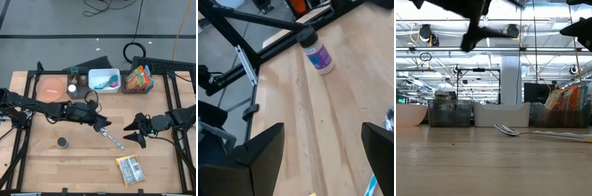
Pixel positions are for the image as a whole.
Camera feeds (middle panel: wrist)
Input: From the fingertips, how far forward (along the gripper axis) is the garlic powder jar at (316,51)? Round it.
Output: Ignoring sideways offset, the garlic powder jar at (316,51) is ahead of the fingertips along the tool axis by 12 in.
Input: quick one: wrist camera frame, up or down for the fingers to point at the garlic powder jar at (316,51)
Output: In the camera picture, the vertical way to aim at the garlic powder jar at (316,51) is up.
